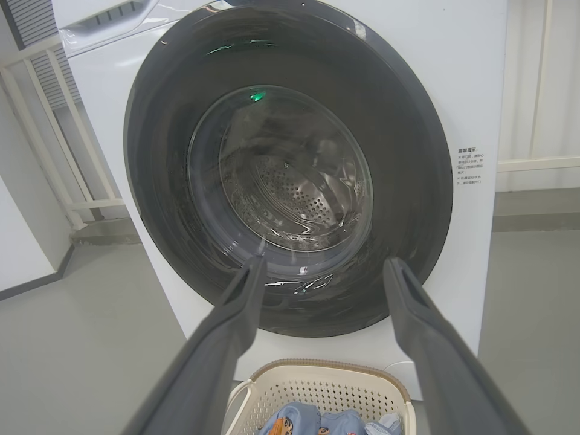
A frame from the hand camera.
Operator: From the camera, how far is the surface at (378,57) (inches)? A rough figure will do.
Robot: About 12 in.
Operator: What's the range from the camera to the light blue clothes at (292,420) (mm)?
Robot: About 486 mm.
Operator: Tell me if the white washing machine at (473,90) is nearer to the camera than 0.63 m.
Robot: Yes.
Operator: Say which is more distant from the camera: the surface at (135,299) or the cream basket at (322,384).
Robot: The surface at (135,299).
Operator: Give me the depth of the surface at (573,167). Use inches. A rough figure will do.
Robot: About 43 in.
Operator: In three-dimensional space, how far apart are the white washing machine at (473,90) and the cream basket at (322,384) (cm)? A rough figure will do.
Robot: About 54 cm.
